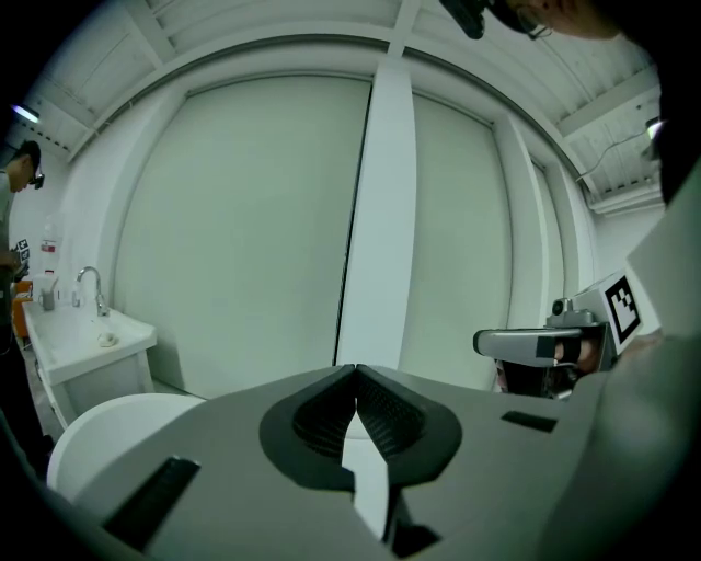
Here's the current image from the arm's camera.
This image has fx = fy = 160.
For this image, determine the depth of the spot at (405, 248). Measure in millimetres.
Approx. 544 millimetres.
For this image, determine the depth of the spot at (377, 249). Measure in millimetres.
Approx. 533 millimetres.
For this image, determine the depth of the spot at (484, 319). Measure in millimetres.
Approx. 778 millimetres.
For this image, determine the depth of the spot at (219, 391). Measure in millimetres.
Approx. 602 millimetres.
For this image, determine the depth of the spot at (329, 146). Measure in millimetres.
Approx. 695 millimetres.
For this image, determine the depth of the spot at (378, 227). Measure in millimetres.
Approx. 534 millimetres.
